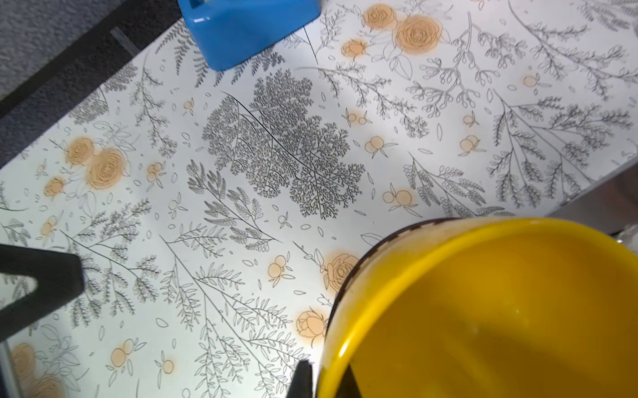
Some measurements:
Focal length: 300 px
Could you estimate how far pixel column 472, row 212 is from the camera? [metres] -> 0.209
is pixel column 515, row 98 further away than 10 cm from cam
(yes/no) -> yes
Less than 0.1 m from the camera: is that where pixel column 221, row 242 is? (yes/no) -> no
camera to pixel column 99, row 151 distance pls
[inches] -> 11.4
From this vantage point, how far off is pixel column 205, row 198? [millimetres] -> 251
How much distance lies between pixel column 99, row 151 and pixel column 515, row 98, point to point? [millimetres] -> 366
